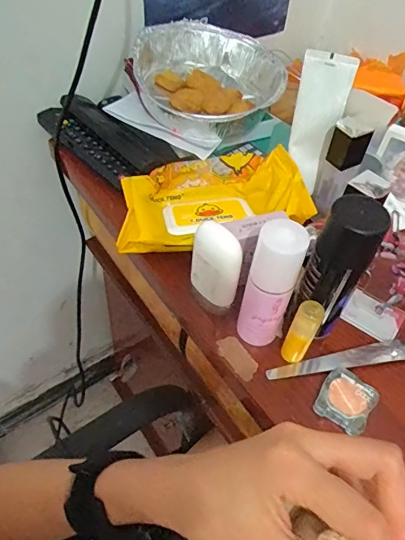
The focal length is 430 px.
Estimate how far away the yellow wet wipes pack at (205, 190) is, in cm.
47.3
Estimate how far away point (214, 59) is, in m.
0.51
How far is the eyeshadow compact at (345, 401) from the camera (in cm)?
36.3
